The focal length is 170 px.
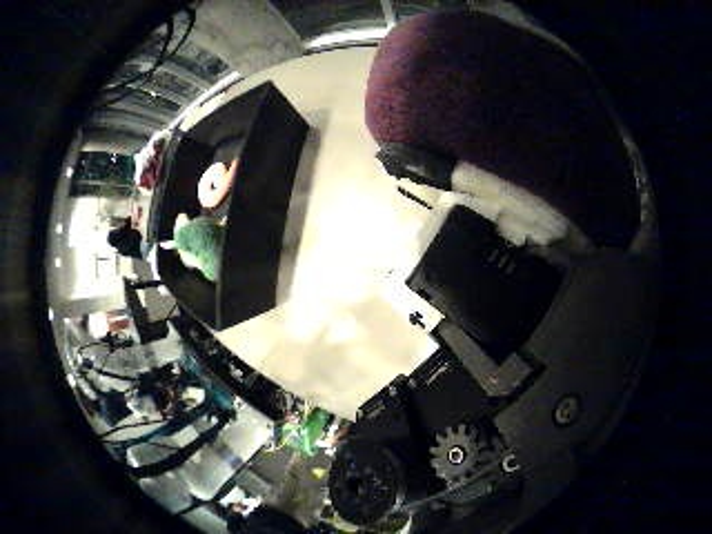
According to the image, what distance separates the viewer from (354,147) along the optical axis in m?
0.268

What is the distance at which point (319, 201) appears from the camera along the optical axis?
0.952 feet

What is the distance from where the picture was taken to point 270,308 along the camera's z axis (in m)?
0.308

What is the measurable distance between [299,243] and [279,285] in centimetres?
9.7

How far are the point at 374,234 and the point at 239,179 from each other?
0.214 m

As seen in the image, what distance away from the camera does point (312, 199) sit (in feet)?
0.962

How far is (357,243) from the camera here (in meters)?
0.276

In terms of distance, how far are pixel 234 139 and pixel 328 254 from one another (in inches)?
16.91

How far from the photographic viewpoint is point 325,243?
0.954 feet

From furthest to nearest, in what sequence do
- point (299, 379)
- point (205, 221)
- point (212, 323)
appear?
point (299, 379)
point (205, 221)
point (212, 323)

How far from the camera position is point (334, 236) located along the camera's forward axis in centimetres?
28.6

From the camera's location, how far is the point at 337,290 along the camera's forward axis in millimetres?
289

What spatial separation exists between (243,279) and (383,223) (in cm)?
23.7

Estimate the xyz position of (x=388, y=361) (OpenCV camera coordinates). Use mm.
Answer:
(62, 176, 271)

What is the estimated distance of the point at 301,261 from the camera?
0.305m

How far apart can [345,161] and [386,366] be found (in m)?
0.378

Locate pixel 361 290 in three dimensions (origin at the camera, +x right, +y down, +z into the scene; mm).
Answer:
(13, 45, 278)

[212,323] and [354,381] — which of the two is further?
[354,381]

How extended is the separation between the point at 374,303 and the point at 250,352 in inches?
14.13

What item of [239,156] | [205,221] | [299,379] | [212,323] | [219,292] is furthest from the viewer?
[299,379]

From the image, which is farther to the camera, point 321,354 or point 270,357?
point 270,357

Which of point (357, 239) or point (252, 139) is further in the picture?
point (357, 239)

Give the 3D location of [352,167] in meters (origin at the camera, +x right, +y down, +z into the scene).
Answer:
(-0.001, -0.169, 0.272)
